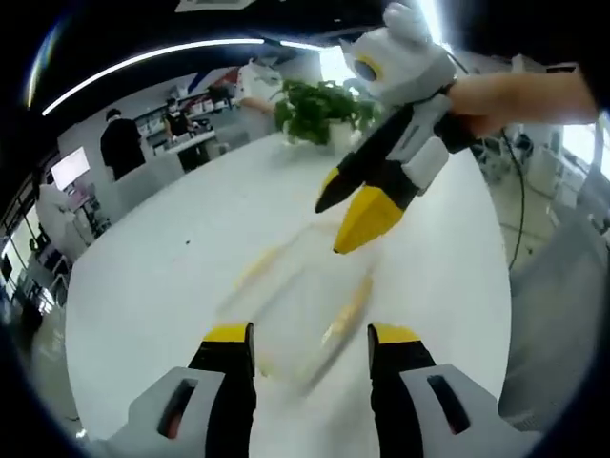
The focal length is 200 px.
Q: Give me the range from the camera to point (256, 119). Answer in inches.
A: 49.9 inches.
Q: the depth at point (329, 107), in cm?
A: 56.1 centimetres.
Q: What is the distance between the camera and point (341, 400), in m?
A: 0.145 metres.
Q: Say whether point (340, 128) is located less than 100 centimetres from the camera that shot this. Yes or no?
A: Yes.
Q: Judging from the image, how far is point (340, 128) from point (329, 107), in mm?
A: 85 millimetres.
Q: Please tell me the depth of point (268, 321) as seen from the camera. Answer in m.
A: 0.231 metres.
